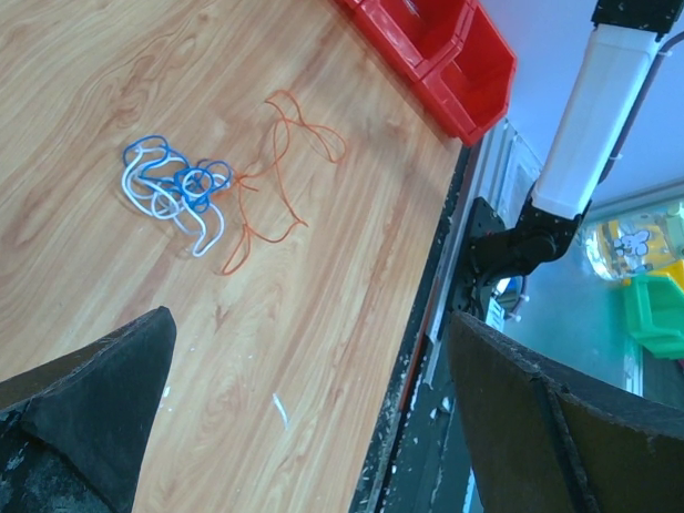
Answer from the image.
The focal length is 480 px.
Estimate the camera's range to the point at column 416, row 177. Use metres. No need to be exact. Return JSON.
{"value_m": 0.63}
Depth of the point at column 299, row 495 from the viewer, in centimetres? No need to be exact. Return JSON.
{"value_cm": 41}
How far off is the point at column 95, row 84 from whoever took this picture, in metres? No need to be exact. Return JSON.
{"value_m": 0.37}
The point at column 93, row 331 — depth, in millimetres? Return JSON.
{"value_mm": 332}
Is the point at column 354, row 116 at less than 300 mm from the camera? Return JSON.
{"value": false}
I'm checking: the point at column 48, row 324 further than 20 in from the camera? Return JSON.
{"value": false}
